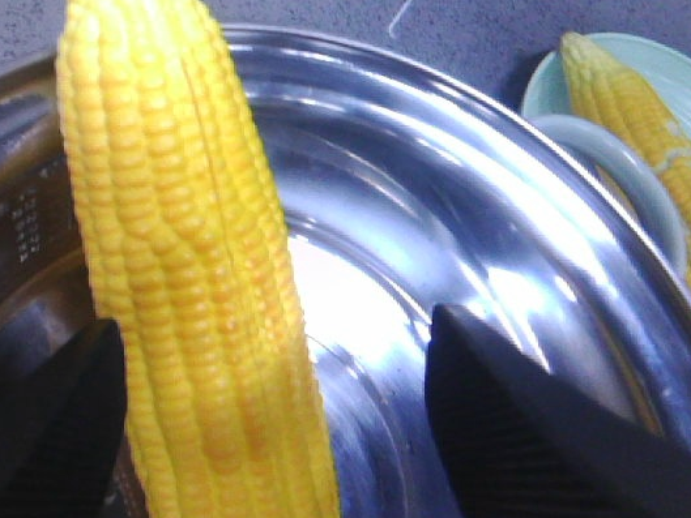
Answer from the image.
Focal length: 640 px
**left or right for the light green plate**
Right.

**depth from camera for the light green plate**
40.3cm.

**To point directly at the corn located at (178, 209), which way does the arm need to shift in the wrist camera view, upward or downward?**
Up.

**Which way is the corn located at (178, 209) from the fingertips, left or right, and how far?**
1.8cm to the left.

**How far ahead of your fingertips is the corn located at (178, 209), counting only the way the gripper faces?**
1.6cm.

